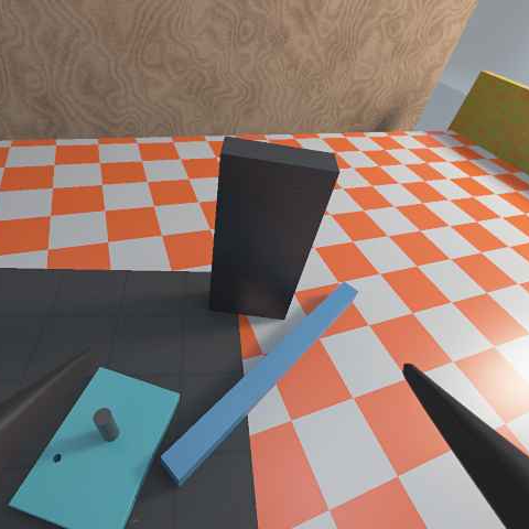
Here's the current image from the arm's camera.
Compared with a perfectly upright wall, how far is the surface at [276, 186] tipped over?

Roughly 0°

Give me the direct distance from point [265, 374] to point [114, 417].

Roughly 9.7 cm

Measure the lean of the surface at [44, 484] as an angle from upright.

Roughly 90°

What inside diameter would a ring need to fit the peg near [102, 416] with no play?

Roughly 0.9 cm

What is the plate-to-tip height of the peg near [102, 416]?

Roughly 2.8 cm

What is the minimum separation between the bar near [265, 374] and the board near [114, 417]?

Roughly 0.6 cm

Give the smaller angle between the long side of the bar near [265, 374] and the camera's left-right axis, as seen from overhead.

Roughly 49°

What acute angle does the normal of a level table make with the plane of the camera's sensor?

Roughly 44°

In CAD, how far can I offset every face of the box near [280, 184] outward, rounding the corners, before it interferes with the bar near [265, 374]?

Roughly 1.5 cm

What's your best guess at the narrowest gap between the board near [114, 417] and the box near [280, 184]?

Roughly 7.4 cm

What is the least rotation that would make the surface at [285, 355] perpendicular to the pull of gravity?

Roughly 1°

